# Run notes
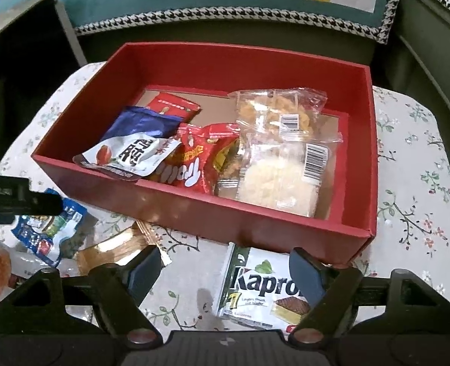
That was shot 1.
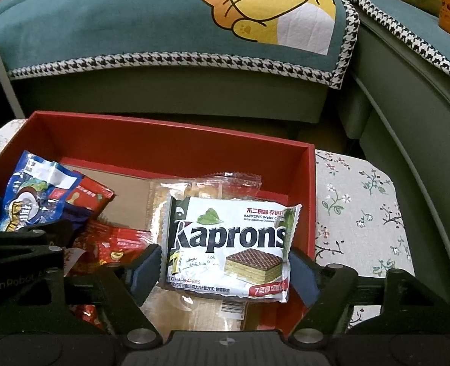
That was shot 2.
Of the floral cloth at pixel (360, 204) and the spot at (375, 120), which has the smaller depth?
floral cloth at pixel (360, 204)
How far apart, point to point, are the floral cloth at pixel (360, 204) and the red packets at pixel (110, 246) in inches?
9.3
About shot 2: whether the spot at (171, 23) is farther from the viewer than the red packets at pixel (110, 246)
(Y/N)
Y.
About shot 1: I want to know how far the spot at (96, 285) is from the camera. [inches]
3.1
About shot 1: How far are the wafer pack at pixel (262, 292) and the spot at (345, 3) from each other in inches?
19.7
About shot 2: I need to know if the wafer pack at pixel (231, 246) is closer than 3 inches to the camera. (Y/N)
N.
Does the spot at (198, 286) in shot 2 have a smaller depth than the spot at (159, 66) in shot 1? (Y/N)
Y.
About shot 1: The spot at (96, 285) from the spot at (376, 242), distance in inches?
8.4
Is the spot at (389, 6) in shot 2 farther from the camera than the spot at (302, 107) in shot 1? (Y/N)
Y.
